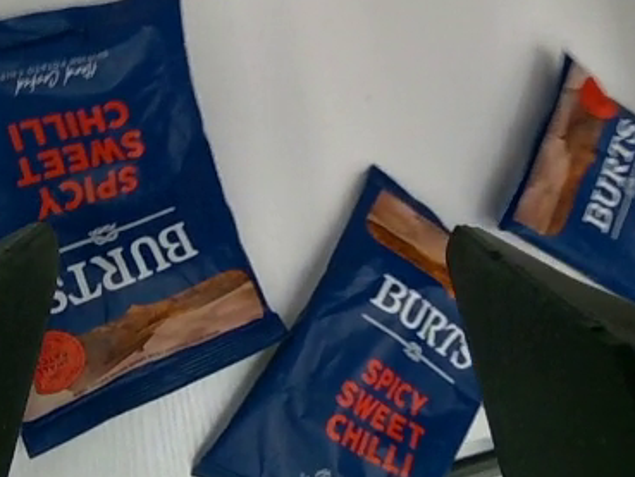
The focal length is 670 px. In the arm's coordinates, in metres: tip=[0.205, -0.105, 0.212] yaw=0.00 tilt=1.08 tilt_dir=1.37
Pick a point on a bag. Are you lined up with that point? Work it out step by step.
Bag: pixel (62, 111)
Going straight down, the gripper lands at: (122, 260)
Offset right in the picture ≈ -0.031 m
Offset up in the picture ≈ 0.069 m
Picture right, in the arm's axes = (cos(yaw), sin(yaw)) = (cos(0.00), sin(0.00)) = (1.000, 0.000)
Picture up, in the arm's axes = (-sin(yaw), cos(yaw)) = (0.000, 1.000)
Move = offset right × picture right + offset up × picture up = -0.031 × (1.000, 0.000) + 0.069 × (0.000, 1.000) = (-0.031, 0.069) m
New position = tip + move = (0.205, -0.105) + (-0.031, 0.069) = (0.174, -0.036) m
Length of the move = √((-0.031)² + 0.069²) = 0.076 m
Lined up (within 0.02 m)? 0.076 ≥ 0.02, so no
